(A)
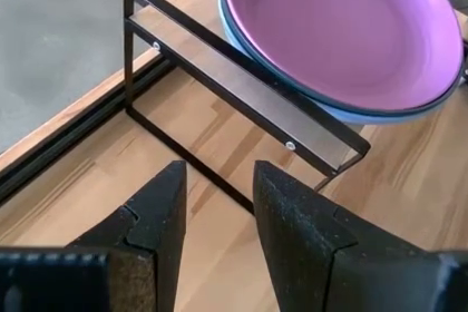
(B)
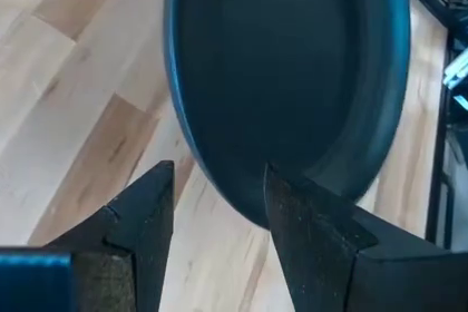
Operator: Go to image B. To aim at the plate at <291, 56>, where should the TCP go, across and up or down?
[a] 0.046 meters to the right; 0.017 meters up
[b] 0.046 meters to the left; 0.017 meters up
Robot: a
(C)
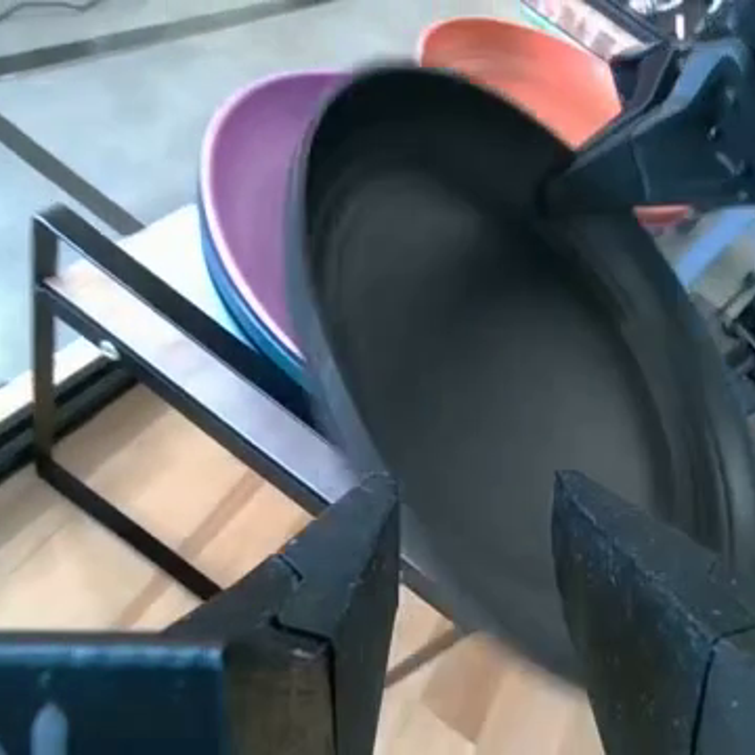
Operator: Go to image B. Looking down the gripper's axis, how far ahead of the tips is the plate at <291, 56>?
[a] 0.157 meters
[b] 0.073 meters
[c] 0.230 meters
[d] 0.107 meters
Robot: d
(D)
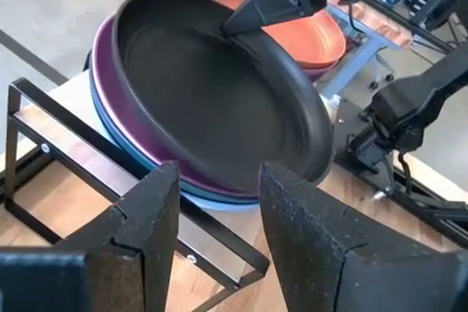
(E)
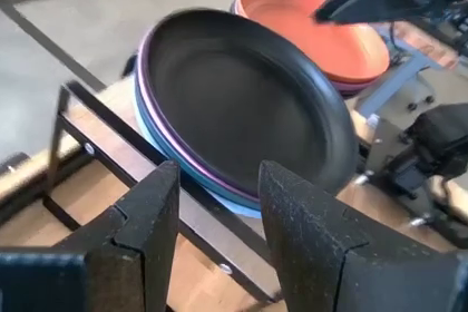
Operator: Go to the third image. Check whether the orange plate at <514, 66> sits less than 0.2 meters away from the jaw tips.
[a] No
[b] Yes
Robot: a
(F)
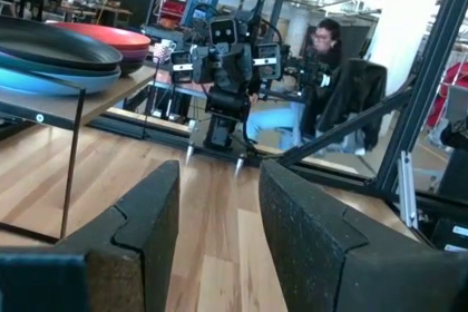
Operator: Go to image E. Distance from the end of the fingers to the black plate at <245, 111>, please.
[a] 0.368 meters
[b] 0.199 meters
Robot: b
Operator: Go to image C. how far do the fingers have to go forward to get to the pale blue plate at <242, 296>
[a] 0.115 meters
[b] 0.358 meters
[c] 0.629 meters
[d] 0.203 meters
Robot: a
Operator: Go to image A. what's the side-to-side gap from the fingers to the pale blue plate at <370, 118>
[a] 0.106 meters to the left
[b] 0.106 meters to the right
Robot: b
